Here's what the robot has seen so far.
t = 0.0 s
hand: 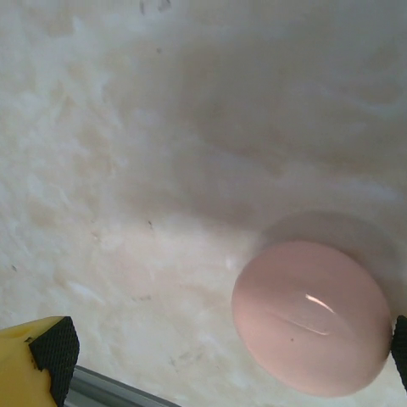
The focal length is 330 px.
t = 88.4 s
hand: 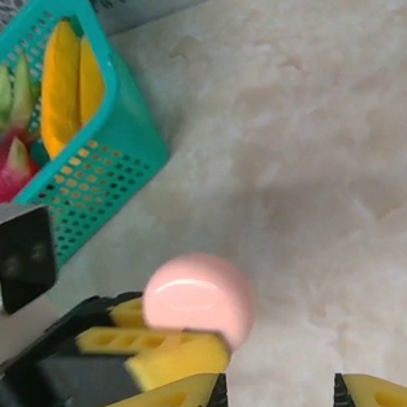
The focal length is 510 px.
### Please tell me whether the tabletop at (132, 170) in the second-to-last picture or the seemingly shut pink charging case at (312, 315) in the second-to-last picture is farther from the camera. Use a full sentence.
In terms of distance to the camera, between the tabletop at (132, 170) in the second-to-last picture and the seemingly shut pink charging case at (312, 315) in the second-to-last picture the larger belongs to the tabletop.

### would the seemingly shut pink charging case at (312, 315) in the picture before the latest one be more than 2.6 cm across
yep

